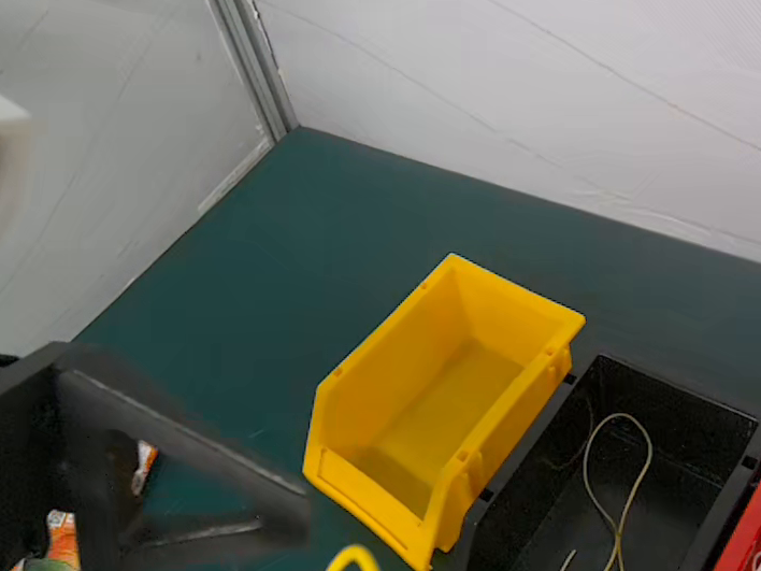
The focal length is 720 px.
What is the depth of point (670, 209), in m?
0.640
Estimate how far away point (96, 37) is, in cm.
66.5
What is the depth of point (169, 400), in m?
0.195
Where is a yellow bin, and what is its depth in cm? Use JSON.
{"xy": [425, 410], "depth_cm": 54.8}
